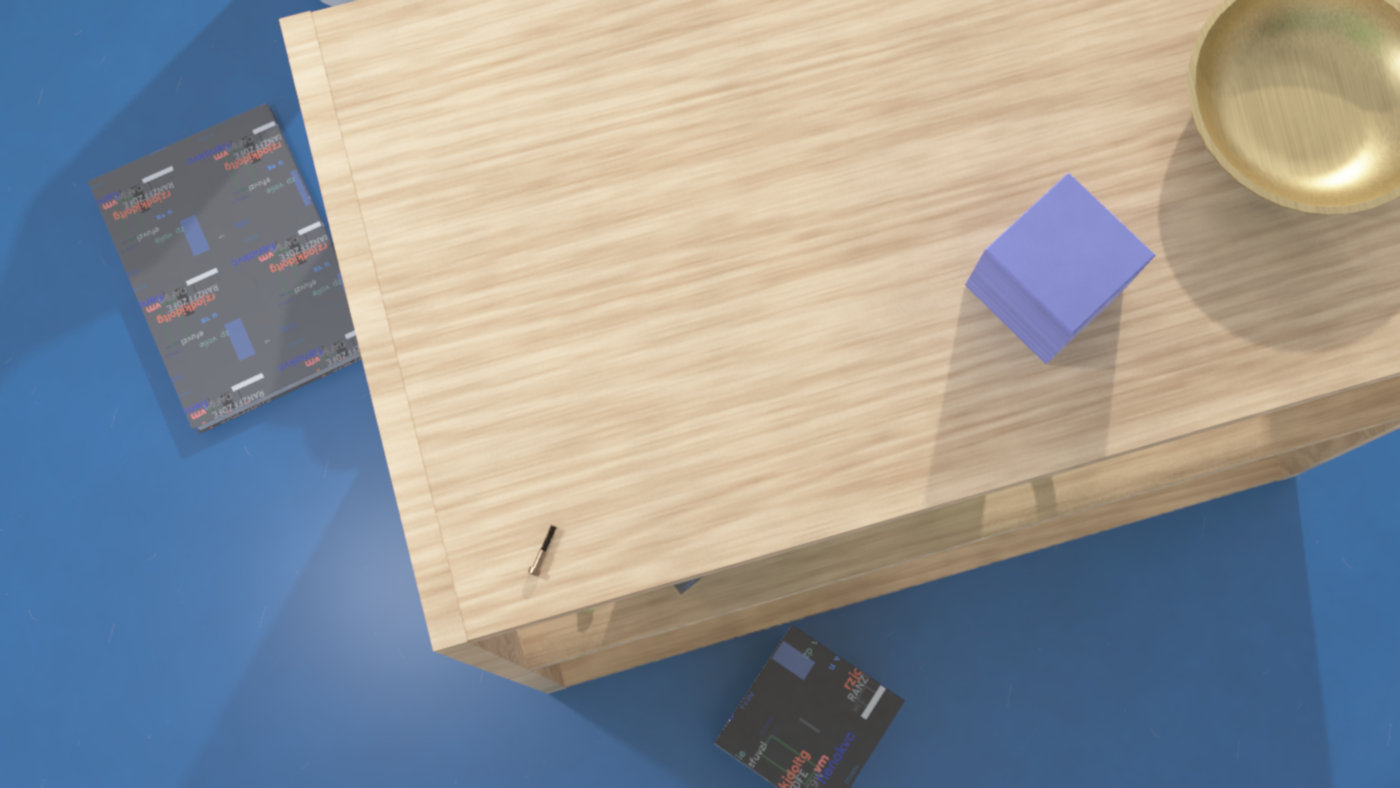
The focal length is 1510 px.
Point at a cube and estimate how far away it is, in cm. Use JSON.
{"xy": [1057, 267], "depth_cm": 55.9}
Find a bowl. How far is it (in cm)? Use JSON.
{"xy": [1302, 100], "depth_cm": 61.8}
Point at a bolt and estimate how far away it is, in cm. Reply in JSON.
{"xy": [542, 552], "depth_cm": 57.6}
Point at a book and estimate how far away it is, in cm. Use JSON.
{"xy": [230, 267], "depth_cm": 104.4}
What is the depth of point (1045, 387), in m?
0.594
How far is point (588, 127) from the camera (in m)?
0.620
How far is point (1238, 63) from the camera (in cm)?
62.0
